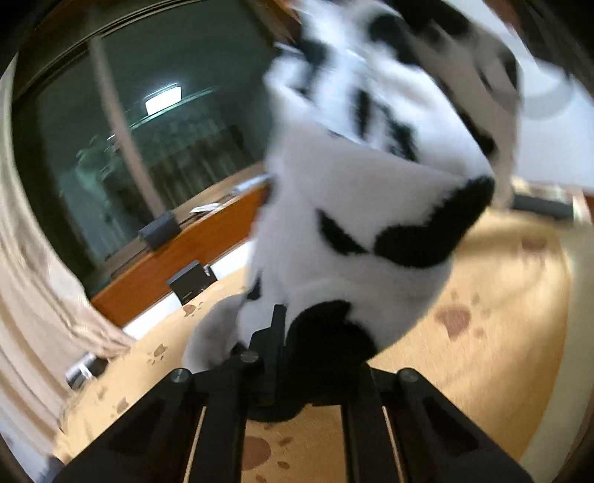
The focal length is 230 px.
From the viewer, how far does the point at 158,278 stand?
51.3cm

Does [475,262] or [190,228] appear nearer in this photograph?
[475,262]

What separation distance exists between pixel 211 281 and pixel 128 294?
24.3 cm

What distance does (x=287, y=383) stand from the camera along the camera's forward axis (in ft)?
0.23

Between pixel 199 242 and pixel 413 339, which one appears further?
pixel 199 242

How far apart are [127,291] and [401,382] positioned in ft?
2.09

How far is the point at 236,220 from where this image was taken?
0.57 metres

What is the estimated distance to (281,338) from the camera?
89mm

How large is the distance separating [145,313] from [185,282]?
163mm

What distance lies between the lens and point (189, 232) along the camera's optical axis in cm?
53.1

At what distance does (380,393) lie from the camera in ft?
0.21

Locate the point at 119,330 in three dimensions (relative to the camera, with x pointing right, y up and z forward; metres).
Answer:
(-0.471, -0.211, 0.458)

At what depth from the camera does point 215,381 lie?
6.6 centimetres

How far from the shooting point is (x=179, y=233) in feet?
1.73

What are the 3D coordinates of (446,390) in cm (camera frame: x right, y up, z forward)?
(12.9, -11.7, 13.3)

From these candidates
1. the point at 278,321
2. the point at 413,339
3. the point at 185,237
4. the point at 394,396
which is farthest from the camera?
the point at 185,237
